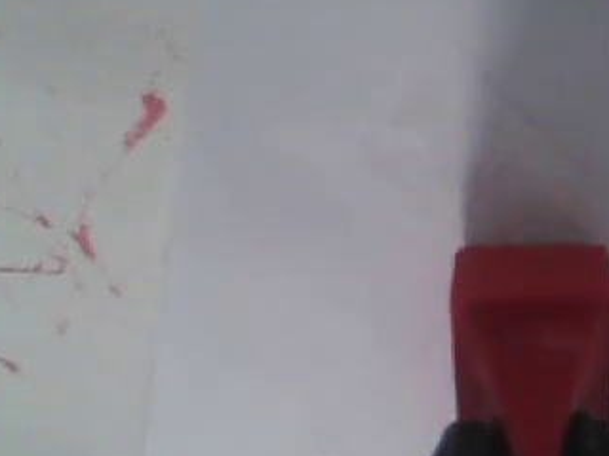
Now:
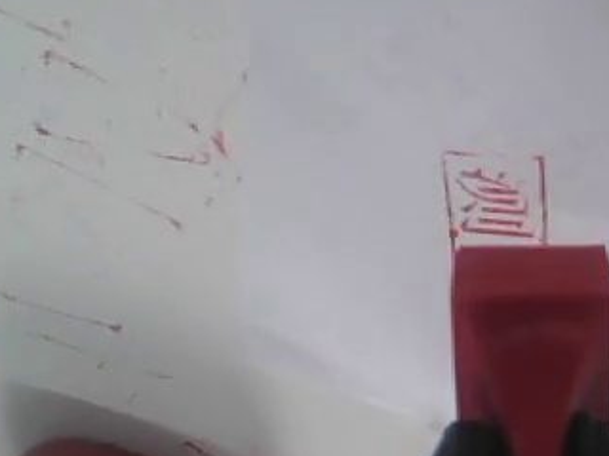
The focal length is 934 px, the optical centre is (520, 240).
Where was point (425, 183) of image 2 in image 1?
[393, 266]
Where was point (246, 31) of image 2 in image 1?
[134, 77]
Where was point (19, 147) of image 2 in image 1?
out of view
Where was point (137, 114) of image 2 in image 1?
out of view
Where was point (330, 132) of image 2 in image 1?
[257, 209]
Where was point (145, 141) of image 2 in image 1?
out of view
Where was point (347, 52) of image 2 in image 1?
[286, 96]
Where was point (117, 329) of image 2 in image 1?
out of view
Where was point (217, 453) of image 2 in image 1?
out of view
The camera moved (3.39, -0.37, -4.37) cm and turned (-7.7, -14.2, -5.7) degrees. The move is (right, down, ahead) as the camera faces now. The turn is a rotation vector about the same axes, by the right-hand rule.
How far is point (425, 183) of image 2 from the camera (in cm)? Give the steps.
Same point in image 1: (393, 266)
Lens distortion: small
Without the rotation = (393, 266) rotated by (7.7, 14.2, 5.7) degrees = (630, 139)
Disparity in x = 630 - 425 = 205 px
Pixels from centre = 630 - 520 = 110 px
Depth = (focal length * move right - pixels from centre * move ahead) / disparity = (934 * 3.39 - 110 * (-4.37)) / 205 = (3166.26 - (-480.7)) / 205 = 3646.96 / 205 = 17.8 cm
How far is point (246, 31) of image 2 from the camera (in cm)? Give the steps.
Same point in image 1: (134, 77)
Lens distortion: small
Without the rotation = (134, 77) rotated by (7.7, 14.2, 5.7) degrees = (399, -67)
Disparity in x = 399 - 246 = 153 px
Pixels from centre = 399 - 520 = -121 px
Depth = (focal length * move right - pixels from centre * move ahead) / disparity = (934 * 3.39 - (-121) * (-4.37)) / 153 = (3166.26 - 528.77) / 153 = 2637.49 / 153 = 17.2 cm
